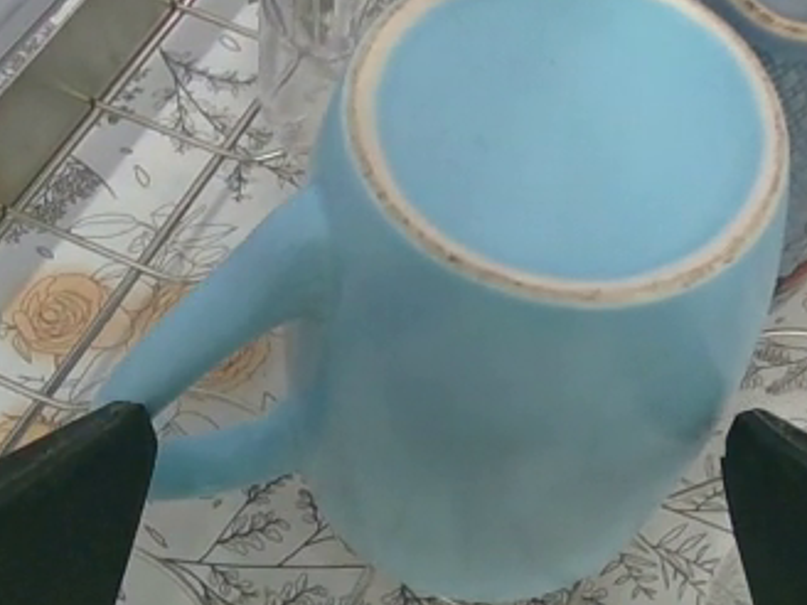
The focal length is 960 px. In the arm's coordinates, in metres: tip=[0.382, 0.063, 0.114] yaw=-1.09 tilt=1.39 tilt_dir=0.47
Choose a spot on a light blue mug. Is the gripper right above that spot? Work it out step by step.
Light blue mug: at (520, 264)
Going straight down, the gripper lands at: (426, 434)
Offset right in the picture ≈ 0.008 m
Offset up in the picture ≈ 0.003 m
Picture right, in the arm's axes = (cos(yaw), sin(yaw)) = (cos(-1.09), sin(-1.09)) = (0.462, -0.887)
Picture up, in the arm's axes = (-sin(yaw), cos(yaw)) = (0.887, 0.462)
Move = offset right · picture right + offset up · picture up = 0.008 · (0.462, -0.887) + 0.003 · (0.887, 0.462) = (0.006, -0.006) m
Target = tip + move = (0.382, 0.063) + (0.006, -0.006) = (0.388, 0.057) m
Length of the move = √(0.006² + (-0.006)²) = 0.008 m
Lined up (within 0.02 m)? 0.008 < 0.02, so yes
